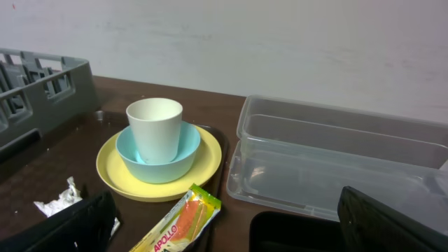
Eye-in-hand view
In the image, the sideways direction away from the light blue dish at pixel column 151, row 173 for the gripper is right.
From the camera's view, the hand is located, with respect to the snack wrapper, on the right.
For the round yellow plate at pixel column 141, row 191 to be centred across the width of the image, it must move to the right.
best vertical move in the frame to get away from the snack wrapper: up
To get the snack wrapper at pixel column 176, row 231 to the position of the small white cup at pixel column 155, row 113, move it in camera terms 53mm left, 133mm up and 100mm forward.
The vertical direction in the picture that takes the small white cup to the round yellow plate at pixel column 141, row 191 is down.
